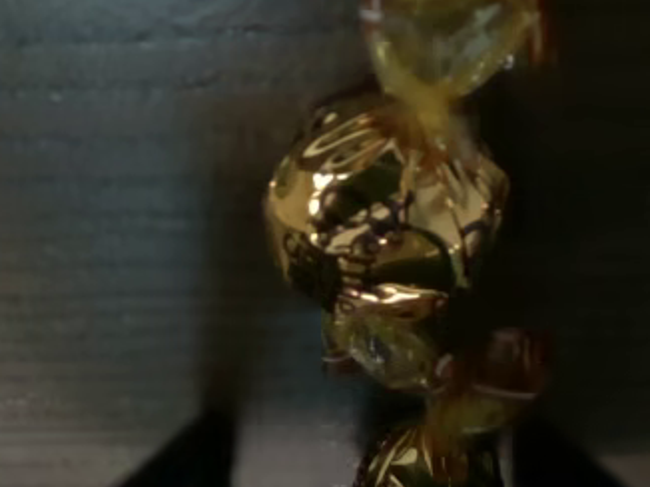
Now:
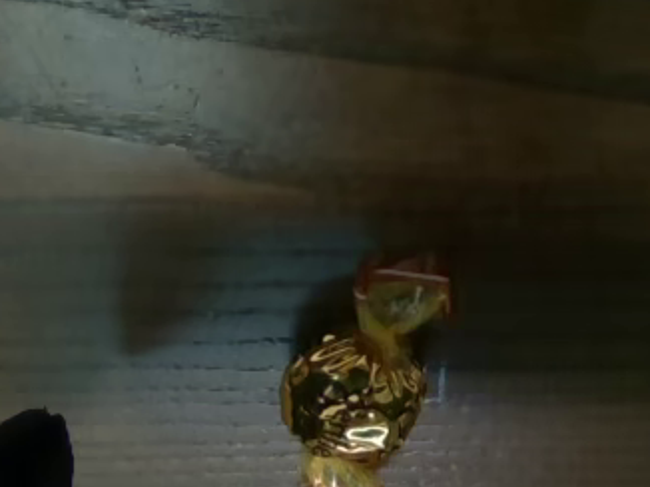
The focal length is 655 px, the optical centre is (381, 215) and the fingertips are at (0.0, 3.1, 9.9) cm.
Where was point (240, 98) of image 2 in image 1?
out of view
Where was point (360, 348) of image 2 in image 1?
[384, 129]
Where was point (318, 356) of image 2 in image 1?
[315, 148]
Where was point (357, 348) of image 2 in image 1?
[380, 128]
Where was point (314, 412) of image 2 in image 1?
[316, 242]
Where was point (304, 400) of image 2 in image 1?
[298, 223]
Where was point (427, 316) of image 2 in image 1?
[501, 60]
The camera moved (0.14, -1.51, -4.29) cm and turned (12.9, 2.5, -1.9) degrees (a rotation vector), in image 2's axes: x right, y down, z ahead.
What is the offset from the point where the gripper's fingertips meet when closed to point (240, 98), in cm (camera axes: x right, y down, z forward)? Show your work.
Match in image 1: out of view, so can't triangulate
Depth by eye ≈ 9.7 cm
Right of the camera = (x - centre x) * depth / focal length = (240 - 381) * 9.7 / 655 = -2.1 cm
Down from the camera = (y - centre y) * depth / focal length = (98 - 215) * 9.7 / 655 = -1.7 cm
From the fingertips = (right, down, depth) - fingertips = (-2.1, -1.7, 9.7) - (0.0, 3.1, 9.9) = (-2.1, -4.8, -0.2) cm
If I closed now, would that point be between the fingertips? no
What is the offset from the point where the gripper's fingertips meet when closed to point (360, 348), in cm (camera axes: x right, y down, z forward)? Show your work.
Match in image 1: (384, 129)
Lens distortion: small
With the camera's turn undone = (384, 129) rotated by (-12.9, -2.5, 1.9) degrees = (356, 277)
Shift in y = 277 - 348 = -71 px
Pixels from centre = 277 - 215 = 62 px
Depth = (focal length * move down - pixels from centre * move ahead) / shift = (655 * (-1.51) - 62 * (-4.29)) / (-71) = (-989.05 - (-265.98)) / (-71) = -723.07 / (-71) = 10.2 cm
Right of the camera = (x - centre x) * depth / focal length = (360 - 381) * 10.2 / 655 = -0.3 cm
Down from the camera = (y - centre y) * depth / focal length = (348 - 215) * 10.2 / 655 = 2.1 cm
From the fingertips = (right, down, depth) - fingertips = (-0.3, 2.1, 10.2) - (0.0, 3.1, 9.9) = (-0.3, -1.0, 0.3) cm
If I closed now, would that point be between the fingertips? maybe
